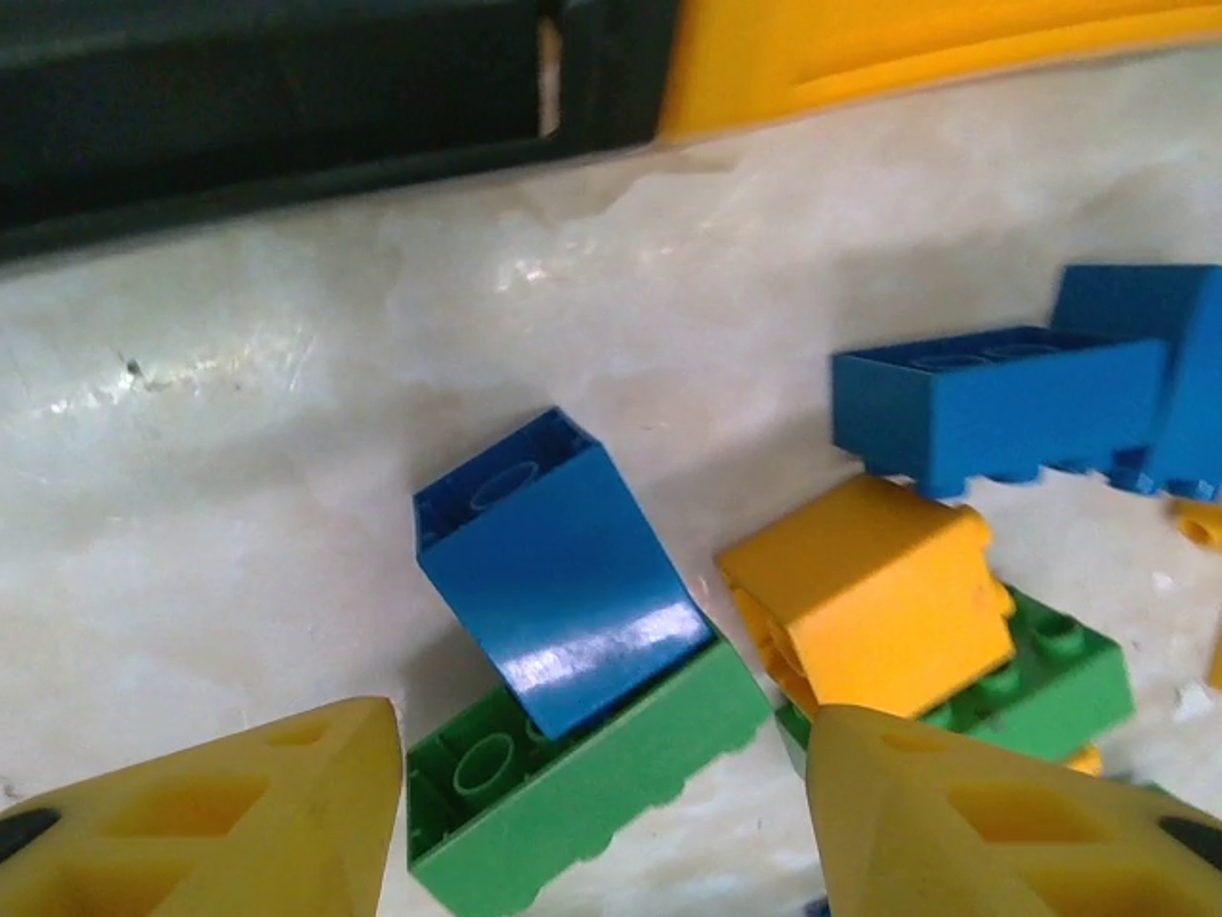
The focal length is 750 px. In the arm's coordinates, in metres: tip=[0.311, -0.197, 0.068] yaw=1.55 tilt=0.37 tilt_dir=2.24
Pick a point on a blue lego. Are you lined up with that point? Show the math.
Blue lego: at (537, 543)
Spot straight below the gripper: (561, 654)
Error right in the image ≈ -0.003 m
Error up in the image ≈ 0.019 m
Image right, in the arm's axes = (cos(yaw), sin(yaw)) = (cos(1.55), sin(1.55)) = (0.021, 1.000)
Image up, in the arm's axes = (-sin(yaw), cos(yaw)) = (-1.000, 0.021)
Move = error right × image right + error up × image up = -0.003 × (0.021, 1.000) + 0.019 × (-1.000, 0.021) = (-0.019, -0.003) m
New position = tip + move = (0.311, -0.197) + (-0.019, -0.003) = (0.292, -0.200) m
Length of the move = √((-0.019)² + (-0.003)²) = 0.019 m
Lined up (within 0.02 m)? 0.019 < 0.02, so yes
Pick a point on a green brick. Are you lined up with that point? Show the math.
Green brick: at (506, 803)
Spot straight below the gripper: (561, 654)
Error right in the image ≈ -0.008 m
Error up in the image ≈ -0.026 m
Image right, in the arm's axes = (cos(yaw), sin(yaw)) = (cos(1.55), sin(1.55)) = (0.021, 1.000)
Image up, in the arm's axes = (-sin(yaw), cos(yaw)) = (-1.000, 0.021)
Move = error right × image right + error up × image up = -0.008 × (0.021, 1.000) + (-0.026) × (-1.000, 0.021) = (0.026, -0.009) m
New position = tip + move = (0.311, -0.197) + (0.026, -0.009) = (0.337, -0.206) m
Length of the move = √(0.026² + (-0.009)²) = 0.028 m
Lined up (within 0.02 m)? 0.028 ≥ 0.02, so no
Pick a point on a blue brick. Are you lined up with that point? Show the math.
Blue brick: at (1169, 304)
Spot straight below the gripper: (561, 654)
Error right in the image ≈ 0.115 m
Error up in the image ≈ 0.053 m
Image right, in the arm's axes = (cos(yaw), sin(yaw)) = (cos(1.55), sin(1.55)) = (0.021, 1.000)
Image up, in the arm's axes = (-sin(yaw), cos(yaw)) = (-1.000, 0.021)
Move = error right × image right + error up × image up = 0.115 × (0.021, 1.000) + 0.053 × (-1.000, 0.021) = (-0.051, 0.116) m
New position = tip + move = (0.311, -0.197) + (-0.051, 0.116) = (0.260, -0.081) m
Length of the move = √((-0.051)² + 0.116²) = 0.127 m
Lined up (within 0.02 m)? 0.127 ≥ 0.02, so no
